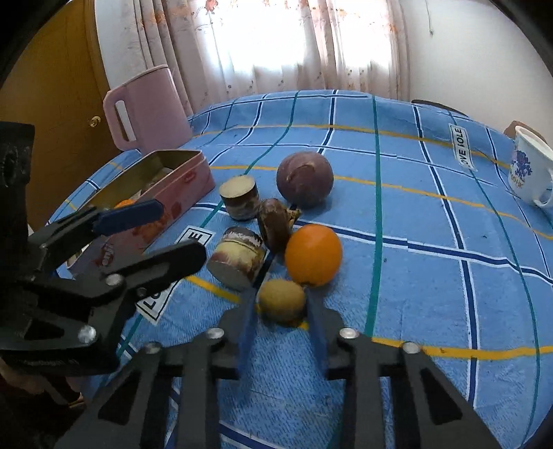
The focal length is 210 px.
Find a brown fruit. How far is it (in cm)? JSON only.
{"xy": [272, 222], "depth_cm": 13.6}
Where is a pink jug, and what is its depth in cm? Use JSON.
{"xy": [149, 107], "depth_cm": 33.4}
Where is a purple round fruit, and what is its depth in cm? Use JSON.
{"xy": [304, 180], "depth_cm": 16.2}
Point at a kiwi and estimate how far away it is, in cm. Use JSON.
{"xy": [282, 300], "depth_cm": 10.9}
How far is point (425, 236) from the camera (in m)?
0.14
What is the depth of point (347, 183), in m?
0.21
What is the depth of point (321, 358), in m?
0.07
